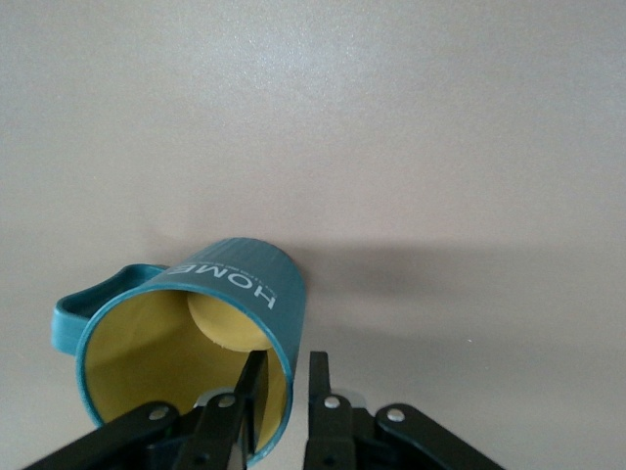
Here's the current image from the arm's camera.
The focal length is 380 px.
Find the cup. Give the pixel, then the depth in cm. (196, 333), 21.6 centimetres
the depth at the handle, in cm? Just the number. 17.7
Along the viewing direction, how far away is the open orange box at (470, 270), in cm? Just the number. can't see any open orange box
